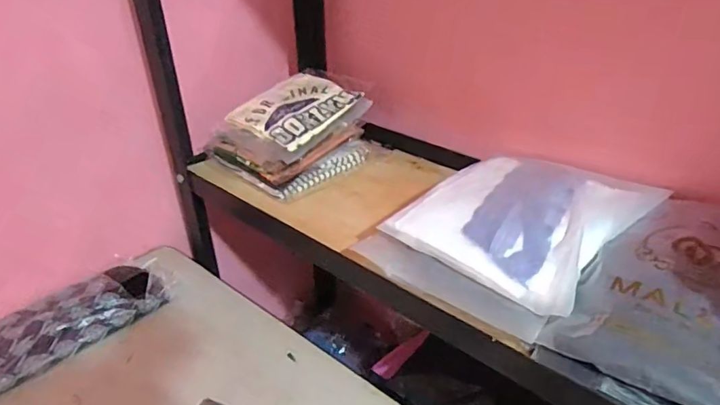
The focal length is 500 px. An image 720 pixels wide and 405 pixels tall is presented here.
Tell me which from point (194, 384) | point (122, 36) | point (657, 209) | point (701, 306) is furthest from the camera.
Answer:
point (122, 36)

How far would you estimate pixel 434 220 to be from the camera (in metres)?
0.712

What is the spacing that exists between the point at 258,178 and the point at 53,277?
44.5 centimetres

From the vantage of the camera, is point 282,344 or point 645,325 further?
point 282,344

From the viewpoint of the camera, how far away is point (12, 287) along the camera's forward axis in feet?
2.907

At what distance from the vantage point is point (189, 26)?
903 millimetres

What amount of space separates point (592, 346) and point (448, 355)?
530 millimetres

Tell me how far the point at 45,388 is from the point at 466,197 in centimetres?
72.9

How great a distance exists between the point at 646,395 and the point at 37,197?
37.40 inches

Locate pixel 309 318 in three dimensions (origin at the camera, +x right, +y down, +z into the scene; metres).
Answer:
(-0.156, 0.353, 1.516)

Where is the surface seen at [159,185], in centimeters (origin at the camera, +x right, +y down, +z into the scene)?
(-44.1, -3.8, 108.8)

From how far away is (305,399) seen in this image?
0.802 m

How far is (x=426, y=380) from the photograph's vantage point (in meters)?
1.071

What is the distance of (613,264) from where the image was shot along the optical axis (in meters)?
0.638

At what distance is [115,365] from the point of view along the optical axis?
2.700 feet

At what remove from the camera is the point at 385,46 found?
109.6 centimetres

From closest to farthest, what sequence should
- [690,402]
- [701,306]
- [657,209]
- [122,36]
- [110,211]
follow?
[690,402], [701,306], [657,209], [122,36], [110,211]

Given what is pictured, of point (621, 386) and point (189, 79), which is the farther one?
point (189, 79)

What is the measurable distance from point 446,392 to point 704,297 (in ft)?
1.924

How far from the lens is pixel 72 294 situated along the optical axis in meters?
0.915

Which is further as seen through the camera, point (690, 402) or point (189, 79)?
point (189, 79)

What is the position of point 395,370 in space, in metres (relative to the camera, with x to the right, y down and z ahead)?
(0.080, 0.377, 1.124)

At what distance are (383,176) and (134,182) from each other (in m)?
0.522
